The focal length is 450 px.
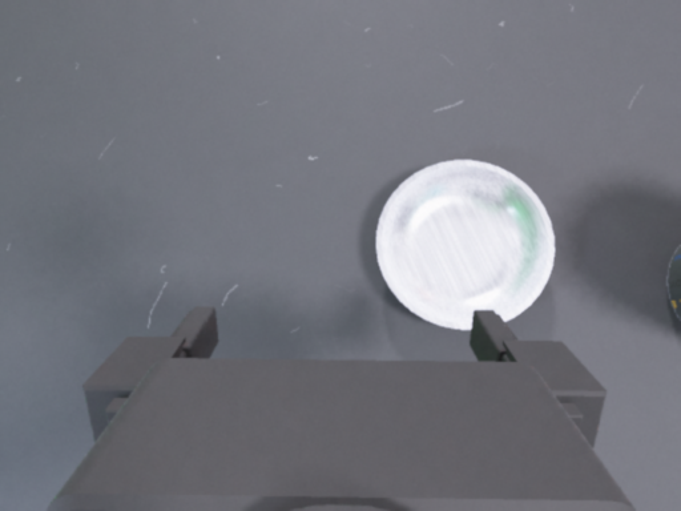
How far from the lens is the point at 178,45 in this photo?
321 millimetres

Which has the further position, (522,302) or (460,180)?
(460,180)

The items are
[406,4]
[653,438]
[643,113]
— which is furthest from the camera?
[406,4]

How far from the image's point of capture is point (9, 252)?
0.30 meters

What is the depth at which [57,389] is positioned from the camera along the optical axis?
0.914ft

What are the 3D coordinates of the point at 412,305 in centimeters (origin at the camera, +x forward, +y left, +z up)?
(24.6, -4.0, -2.7)

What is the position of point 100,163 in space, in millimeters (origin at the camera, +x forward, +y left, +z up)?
(308, 165, 64)

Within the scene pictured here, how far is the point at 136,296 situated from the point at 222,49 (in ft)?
0.59

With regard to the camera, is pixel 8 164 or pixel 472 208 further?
pixel 8 164

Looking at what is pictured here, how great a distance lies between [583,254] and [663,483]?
12.5 cm

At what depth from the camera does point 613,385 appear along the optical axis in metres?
0.24

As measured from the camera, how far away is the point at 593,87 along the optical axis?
0.28 m

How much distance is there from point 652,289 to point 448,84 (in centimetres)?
17.2

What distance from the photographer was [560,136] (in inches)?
10.90

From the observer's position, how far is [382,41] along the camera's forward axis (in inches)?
11.96

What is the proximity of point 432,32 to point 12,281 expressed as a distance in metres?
0.33

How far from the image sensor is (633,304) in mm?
252
